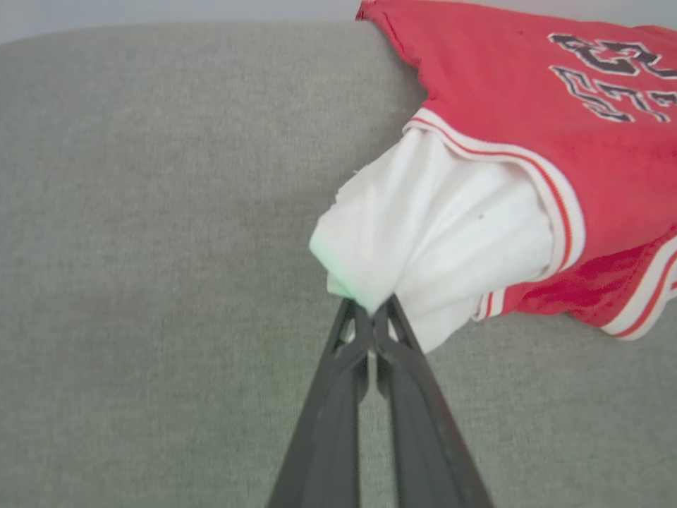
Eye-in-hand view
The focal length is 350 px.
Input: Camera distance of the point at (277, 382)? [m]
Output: 0.170 metres
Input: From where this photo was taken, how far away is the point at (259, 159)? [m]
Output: 0.206 metres
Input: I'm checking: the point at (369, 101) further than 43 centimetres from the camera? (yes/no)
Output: no
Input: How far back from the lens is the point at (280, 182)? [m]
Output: 0.201 metres
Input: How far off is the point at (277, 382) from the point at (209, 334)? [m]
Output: 0.041 metres
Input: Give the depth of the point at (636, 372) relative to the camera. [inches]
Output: 7.1 inches
